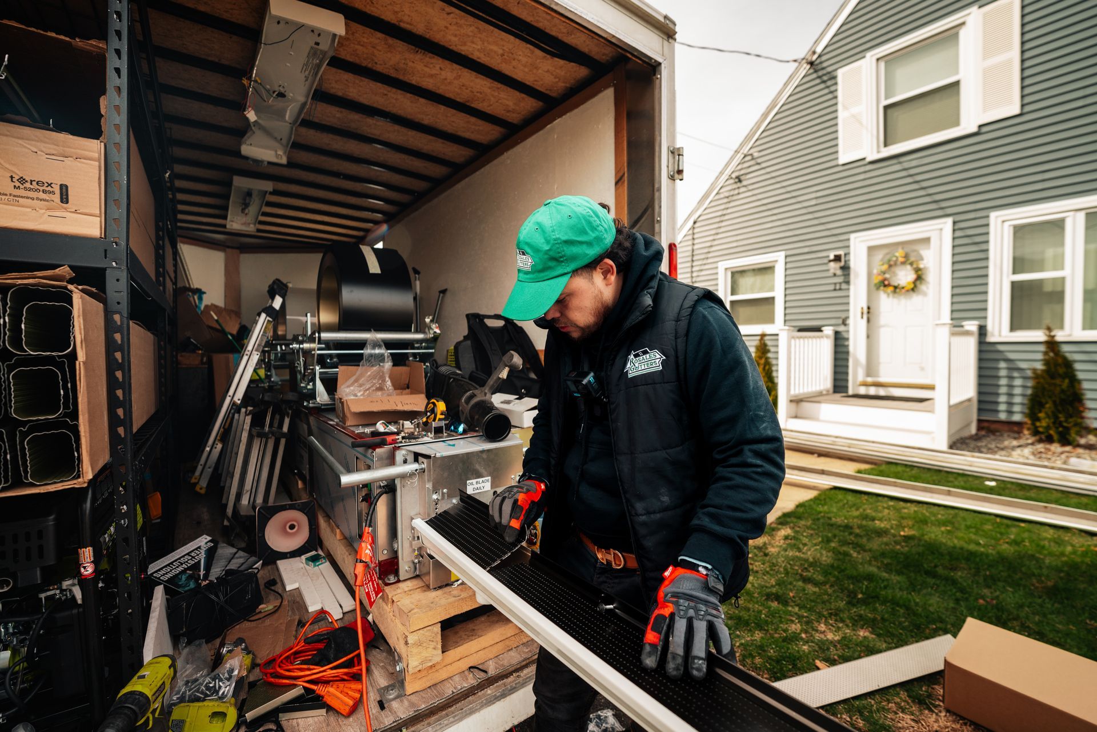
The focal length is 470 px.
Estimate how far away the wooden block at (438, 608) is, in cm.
206.8
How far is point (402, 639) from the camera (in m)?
1.993
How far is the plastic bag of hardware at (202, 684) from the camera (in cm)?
190.7
